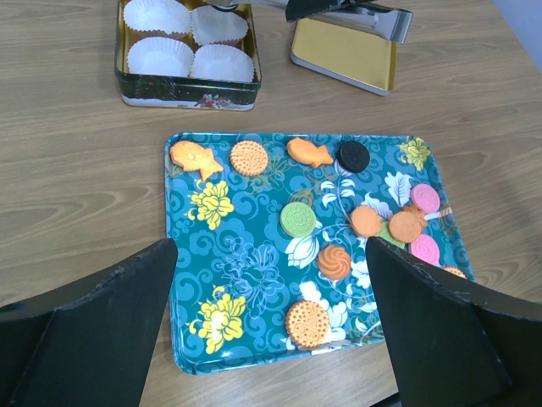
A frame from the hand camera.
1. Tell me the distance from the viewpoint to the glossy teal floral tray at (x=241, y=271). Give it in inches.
About 14.3 in from the camera.
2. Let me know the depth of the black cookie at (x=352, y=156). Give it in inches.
Around 17.5 in.
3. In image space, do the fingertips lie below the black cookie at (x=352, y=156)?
Yes.
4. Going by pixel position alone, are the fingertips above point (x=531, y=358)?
Yes.
